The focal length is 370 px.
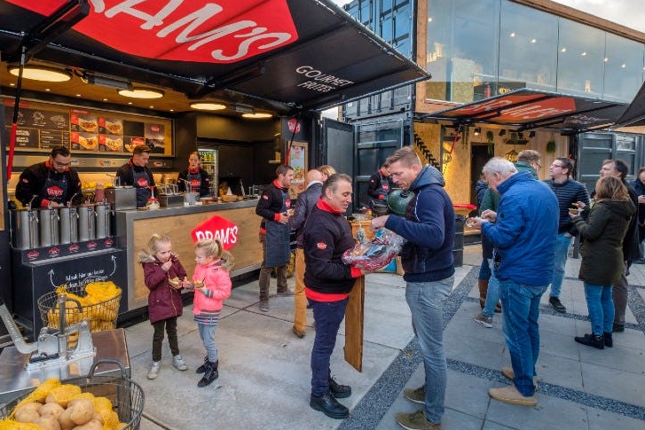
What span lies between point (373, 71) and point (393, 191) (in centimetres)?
287

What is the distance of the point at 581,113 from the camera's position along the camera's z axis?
9.09 m

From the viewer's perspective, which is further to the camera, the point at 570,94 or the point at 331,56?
the point at 570,94

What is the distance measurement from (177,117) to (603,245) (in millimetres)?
8871

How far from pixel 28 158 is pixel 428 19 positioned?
10.1 meters

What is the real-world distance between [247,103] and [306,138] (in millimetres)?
1880

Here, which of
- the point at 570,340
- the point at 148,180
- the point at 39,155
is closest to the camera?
the point at 570,340

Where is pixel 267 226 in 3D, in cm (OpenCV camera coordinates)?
(-83, 16, 540)

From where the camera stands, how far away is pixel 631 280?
7327 mm

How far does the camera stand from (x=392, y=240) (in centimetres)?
276

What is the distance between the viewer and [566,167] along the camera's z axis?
5.15 m

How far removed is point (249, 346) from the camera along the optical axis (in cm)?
420

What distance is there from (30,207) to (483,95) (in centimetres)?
1130

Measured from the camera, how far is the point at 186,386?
340cm

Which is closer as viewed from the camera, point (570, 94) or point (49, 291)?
point (49, 291)

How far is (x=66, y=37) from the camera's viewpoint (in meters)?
3.34

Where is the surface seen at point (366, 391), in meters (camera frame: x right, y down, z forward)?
(0.37, 1.55, 3.44)

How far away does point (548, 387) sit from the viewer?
144 inches

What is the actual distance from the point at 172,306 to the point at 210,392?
0.84 m

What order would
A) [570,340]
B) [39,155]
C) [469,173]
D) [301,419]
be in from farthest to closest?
[469,173] → [39,155] → [570,340] → [301,419]

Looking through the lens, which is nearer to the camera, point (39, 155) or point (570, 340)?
point (570, 340)

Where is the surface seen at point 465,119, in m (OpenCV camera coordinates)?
(3.84, -2.64, 10.28)

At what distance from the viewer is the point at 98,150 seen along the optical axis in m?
7.83
